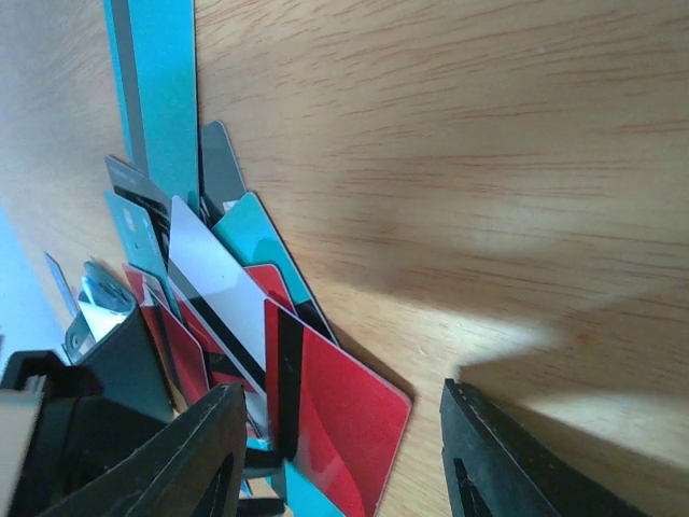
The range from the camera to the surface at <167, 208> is 16.4cm.
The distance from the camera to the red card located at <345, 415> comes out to 12.9cm.
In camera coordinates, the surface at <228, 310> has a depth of 15.6cm.
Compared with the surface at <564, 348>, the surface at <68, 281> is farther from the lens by 35.2cm.
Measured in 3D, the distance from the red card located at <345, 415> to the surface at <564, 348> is 7.5cm.
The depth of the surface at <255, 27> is 9.4cm.
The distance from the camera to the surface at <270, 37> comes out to 9.2cm.
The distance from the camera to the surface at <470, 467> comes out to 8.0cm.
